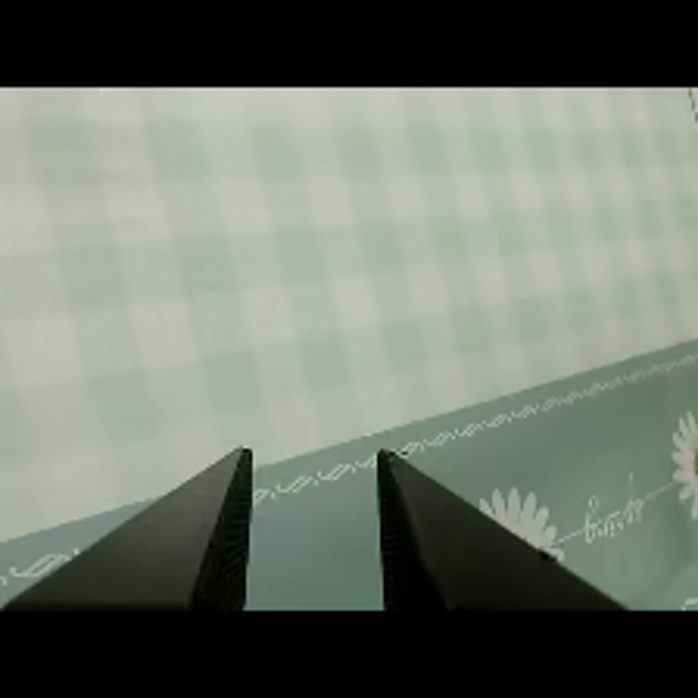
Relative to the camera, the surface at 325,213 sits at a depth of 0.565 metres.
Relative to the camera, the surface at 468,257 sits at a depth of 0.647 metres.
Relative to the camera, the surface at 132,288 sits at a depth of 0.467 metres.
